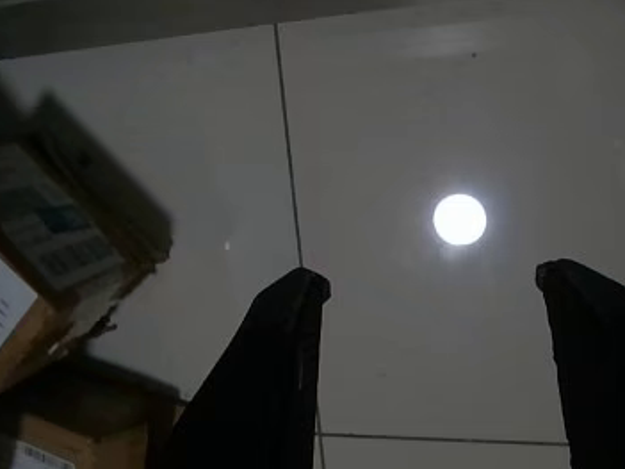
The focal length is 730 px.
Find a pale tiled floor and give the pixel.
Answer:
(503, 104)

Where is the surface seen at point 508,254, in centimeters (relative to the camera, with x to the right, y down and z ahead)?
(17.2, 1.7, 62.9)

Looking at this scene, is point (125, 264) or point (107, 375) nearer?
point (125, 264)

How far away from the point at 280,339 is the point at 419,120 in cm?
56.1

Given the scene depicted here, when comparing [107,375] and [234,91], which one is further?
[107,375]

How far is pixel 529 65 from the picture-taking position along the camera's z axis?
58.4 centimetres

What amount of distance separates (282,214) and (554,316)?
593 mm

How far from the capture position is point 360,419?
0.712m

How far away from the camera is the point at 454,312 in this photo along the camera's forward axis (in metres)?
0.657

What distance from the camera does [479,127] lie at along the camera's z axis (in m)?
0.610

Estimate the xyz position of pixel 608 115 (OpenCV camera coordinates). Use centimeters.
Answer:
(24.3, -9.8, 57.5)

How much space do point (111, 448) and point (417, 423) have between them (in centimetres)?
29.3

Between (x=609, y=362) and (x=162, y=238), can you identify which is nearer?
(x=609, y=362)

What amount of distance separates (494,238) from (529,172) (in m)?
0.066

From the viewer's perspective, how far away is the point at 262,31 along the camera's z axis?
0.654 m

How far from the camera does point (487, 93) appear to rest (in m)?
0.601

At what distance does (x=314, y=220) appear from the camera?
681 millimetres

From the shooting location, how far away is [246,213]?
0.706 metres
